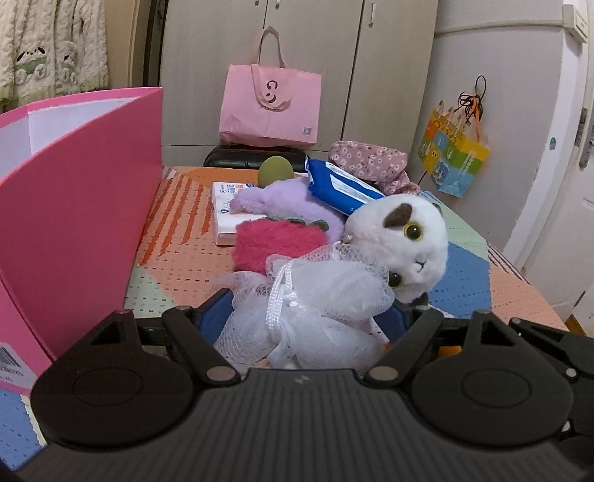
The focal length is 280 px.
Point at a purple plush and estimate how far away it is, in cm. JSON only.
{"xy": [290, 204], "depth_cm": 21.5}
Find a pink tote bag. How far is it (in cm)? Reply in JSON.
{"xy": [271, 108], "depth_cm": 81.7}
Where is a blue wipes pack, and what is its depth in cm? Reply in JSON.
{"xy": [342, 185], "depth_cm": 23.4}
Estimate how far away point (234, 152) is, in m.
0.830
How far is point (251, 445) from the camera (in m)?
0.038
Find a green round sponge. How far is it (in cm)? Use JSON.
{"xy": [276, 169], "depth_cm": 29.4}
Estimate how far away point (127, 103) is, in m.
0.137
